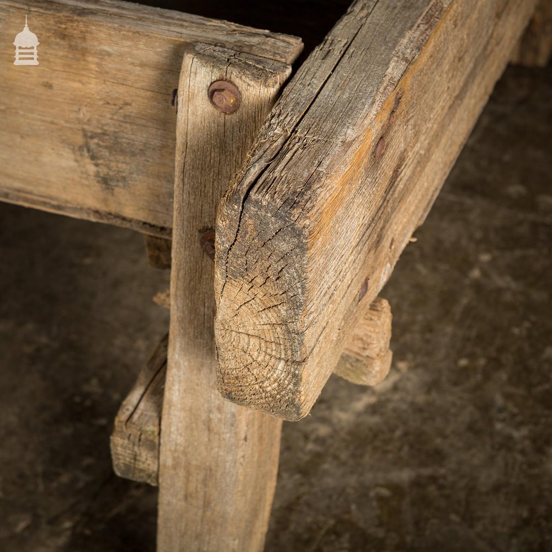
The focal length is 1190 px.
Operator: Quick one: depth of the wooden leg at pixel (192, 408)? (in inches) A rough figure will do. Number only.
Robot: 32
